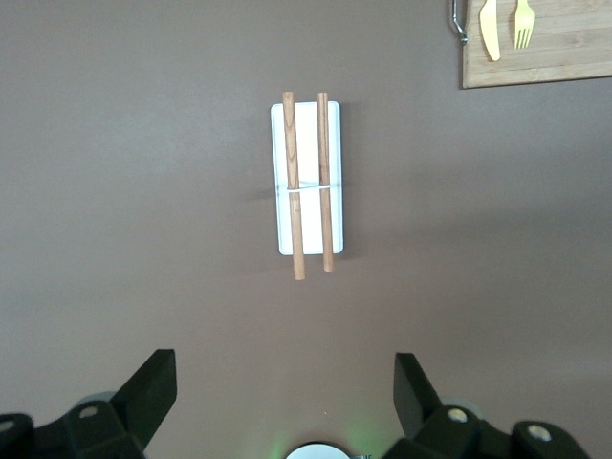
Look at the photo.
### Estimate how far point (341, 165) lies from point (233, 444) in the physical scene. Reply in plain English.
The distance is about 22.2 inches.

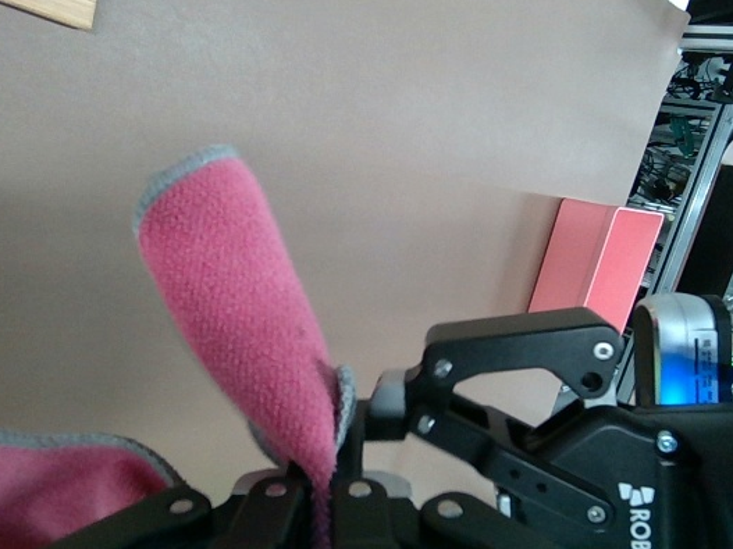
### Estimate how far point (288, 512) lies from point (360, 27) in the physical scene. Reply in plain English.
The distance is about 20.4 inches.

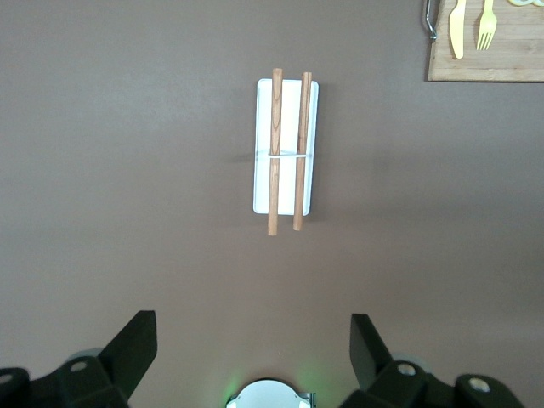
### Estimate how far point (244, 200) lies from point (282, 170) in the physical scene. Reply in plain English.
The distance is about 4.1 inches.

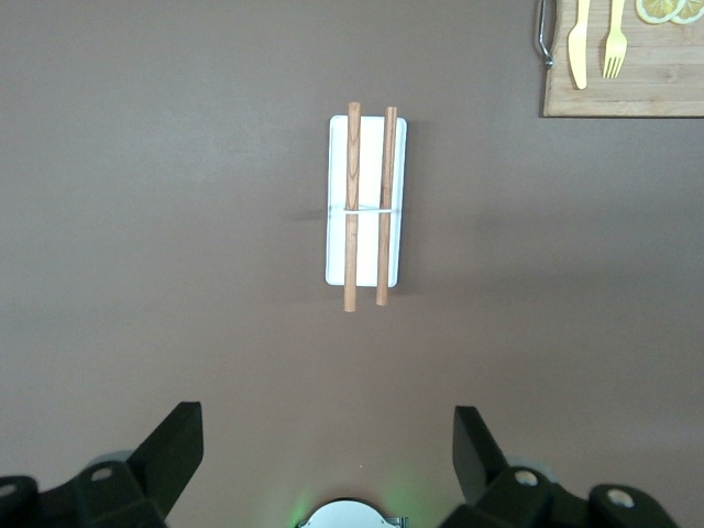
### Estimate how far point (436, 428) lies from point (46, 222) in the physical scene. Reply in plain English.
The distance is about 26.7 inches.

